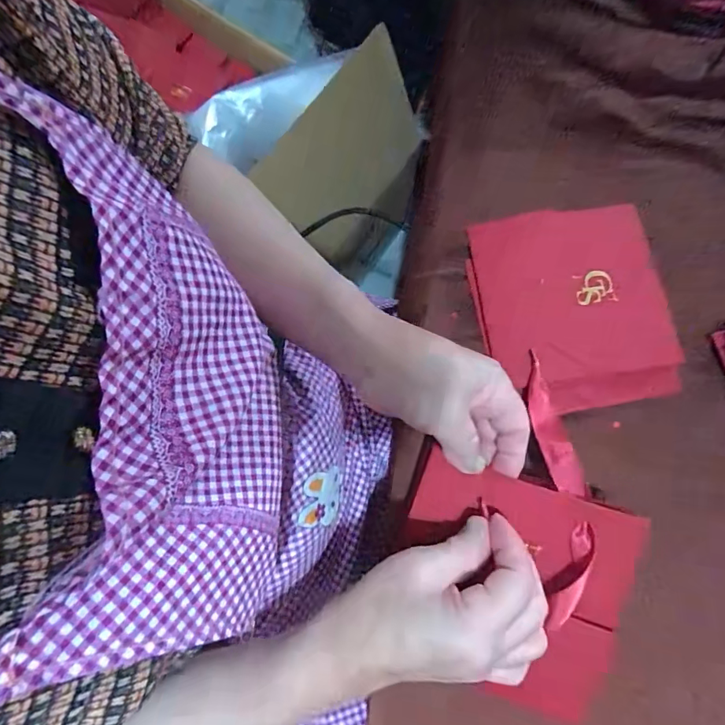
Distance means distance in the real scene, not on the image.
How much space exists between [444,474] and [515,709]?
0.167m

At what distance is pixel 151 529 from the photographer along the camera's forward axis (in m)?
0.199

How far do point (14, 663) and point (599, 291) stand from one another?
397mm

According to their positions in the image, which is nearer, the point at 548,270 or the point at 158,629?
the point at 158,629

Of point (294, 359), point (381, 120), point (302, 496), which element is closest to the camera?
point (302, 496)

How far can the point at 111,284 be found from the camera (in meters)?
0.169

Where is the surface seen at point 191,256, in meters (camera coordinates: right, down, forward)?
(-0.077, -0.048, 0.209)

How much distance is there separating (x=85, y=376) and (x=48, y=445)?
27 mm

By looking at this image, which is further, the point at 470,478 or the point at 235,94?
the point at 235,94

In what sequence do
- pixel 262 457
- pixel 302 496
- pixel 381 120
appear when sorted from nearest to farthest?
pixel 262 457 → pixel 302 496 → pixel 381 120

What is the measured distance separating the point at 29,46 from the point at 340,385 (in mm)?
280

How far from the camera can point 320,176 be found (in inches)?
33.44

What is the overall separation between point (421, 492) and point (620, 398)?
172 mm

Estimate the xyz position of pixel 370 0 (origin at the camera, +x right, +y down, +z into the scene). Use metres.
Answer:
(0.017, -0.799, 1.018)

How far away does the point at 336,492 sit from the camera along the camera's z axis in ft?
1.164

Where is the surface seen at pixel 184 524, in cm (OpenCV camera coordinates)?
(-8.1, 7.4, 21.0)

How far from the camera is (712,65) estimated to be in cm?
43.1

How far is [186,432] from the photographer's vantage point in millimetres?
200

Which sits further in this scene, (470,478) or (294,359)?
(294,359)

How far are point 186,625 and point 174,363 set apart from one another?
112 mm

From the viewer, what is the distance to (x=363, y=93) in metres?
0.691

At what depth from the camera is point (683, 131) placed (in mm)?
415

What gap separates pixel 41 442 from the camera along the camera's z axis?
0.160 m
